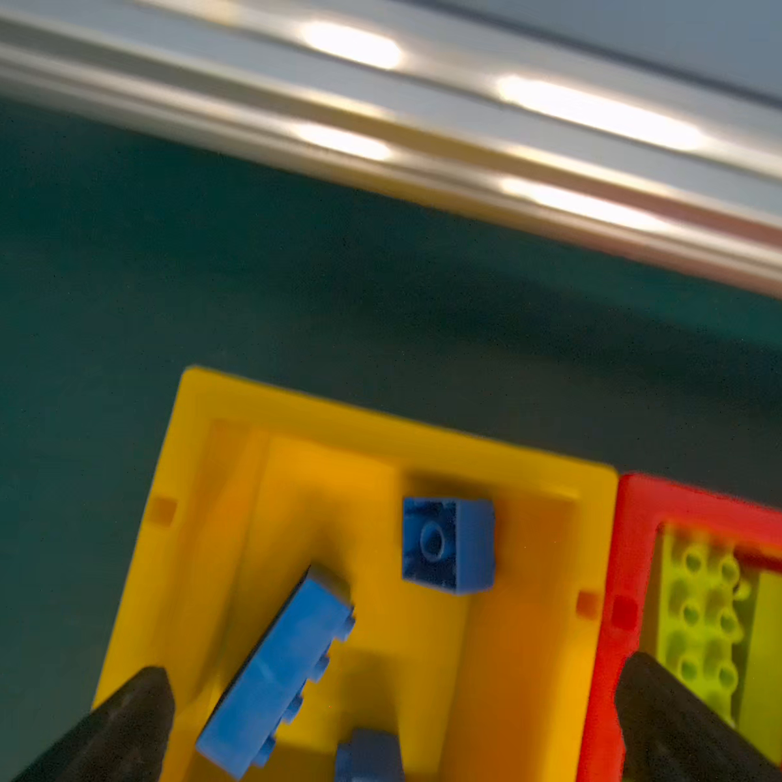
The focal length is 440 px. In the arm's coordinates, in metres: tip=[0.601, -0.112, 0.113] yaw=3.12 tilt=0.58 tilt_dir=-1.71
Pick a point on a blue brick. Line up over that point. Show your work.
Blue brick: at (261, 702)
Where the gripper would land: (365, 578)
Gap right in the picture ≈ -0.036 m
Gap up in the picture ≈ -0.032 m
Picture right, in the arm's axes = (cos(yaw), sin(yaw)) = (cos(3.12), sin(3.12)) = (-1.000, 0.022)
Picture up, in the arm's axes = (-sin(yaw), cos(yaw)) = (-0.022, -1.000)
Move = gap right × picture right + gap up × picture up = -0.036 × (-1.000, 0.022) + (-0.032) × (-0.022, -1.000) = (0.037, 0.031) m
New position = tip + move = (0.601, -0.112) + (0.037, 0.031) = (0.638, -0.081) m
Distance to move = √(0.037² + 0.031²) = 0.048 m
Lined up to begin with (within 0.02 m)? 0.048 ≥ 0.02, so no
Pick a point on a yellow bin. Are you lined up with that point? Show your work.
Yellow bin: at (287, 476)
Where the gripper would land: (365, 578)
Gap right in the picture ≈ -0.033 m
Gap up in the picture ≈ 0.039 m
Picture right, in the arm's axes = (cos(yaw), sin(yaw)) = (cos(3.12), sin(3.12)) = (-1.000, 0.022)
Picture up, in the arm's axes = (-sin(yaw), cos(yaw)) = (-0.022, -1.000)
Move = gap right × picture right + gap up × picture up = -0.033 × (-1.000, 0.022) + 0.039 × (-0.022, -1.000) = (0.032, -0.040) m
New position = tip + move = (0.601, -0.112) + (0.032, -0.040) = (0.633, -0.152) m
Distance to move = √(0.032² + (-0.040)²) = 0.051 m
Lined up (within 0.02 m)? 0.051 ≥ 0.02, so no
